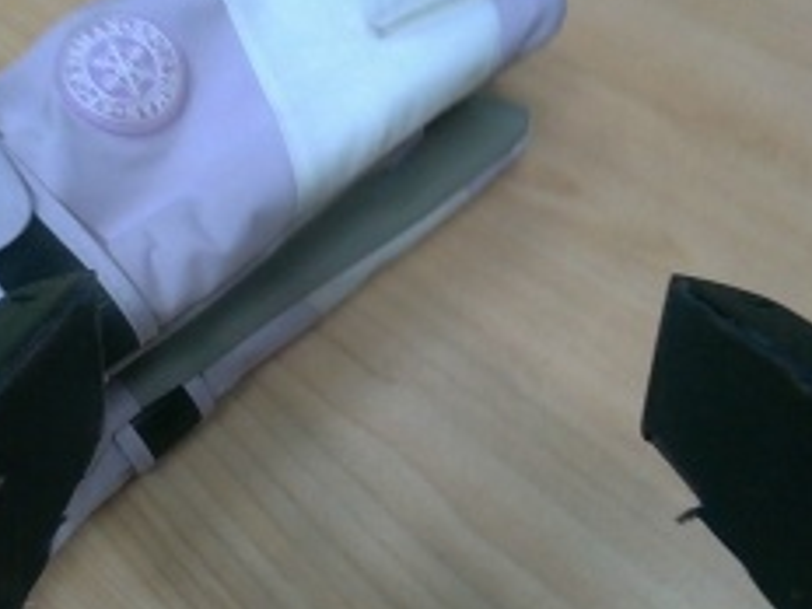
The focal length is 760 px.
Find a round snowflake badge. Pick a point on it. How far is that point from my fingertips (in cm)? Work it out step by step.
Where the fingertips would meet: pixel (359, 345), depth ≈ 11.2 cm
Round snowflake badge: pixel (124, 71), depth ≈ 17.3 cm
Ahead = object depth - fingertip depth = 17.3 - 11.2 = 6.1 cm
Right of the fingertips ≈ -4.9 cm
Down from the fingertips ≈ -5.8 cm
Straight-line distance = √(ahead² + right² + down²) = √(6.1² + (-4.9)² + (-5.8)²) = 9.7 cm
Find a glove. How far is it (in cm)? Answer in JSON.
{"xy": [211, 99], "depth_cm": 17.5}
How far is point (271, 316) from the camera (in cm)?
20.1
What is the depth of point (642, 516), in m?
0.191
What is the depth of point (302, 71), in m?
0.178
